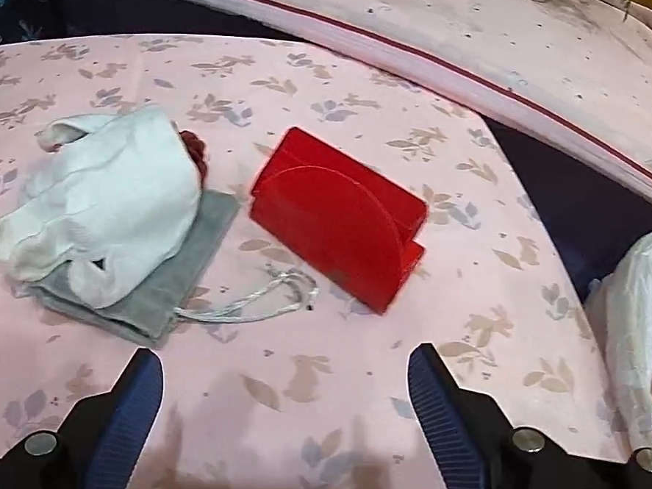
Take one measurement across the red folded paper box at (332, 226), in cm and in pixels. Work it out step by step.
Physical span ≈ 5.8 cm
Endpoints: (308, 264), (371, 168)
Span in pixels = √((371 - 308)² + (264 - 168)²) = 115 px
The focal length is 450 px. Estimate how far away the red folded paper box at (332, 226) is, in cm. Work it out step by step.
Distance from the camera = focal length · physical span / span in pixels = 450 · 5.8 / 115 = 22.7 cm
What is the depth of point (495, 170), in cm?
30.7
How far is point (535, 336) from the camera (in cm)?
21.4
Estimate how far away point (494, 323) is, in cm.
21.8
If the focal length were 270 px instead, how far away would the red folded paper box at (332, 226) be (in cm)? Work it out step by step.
Distance from the camera = focal length · physical span / span in pixels = 270 · 5.8 / 115 = 13.6 cm
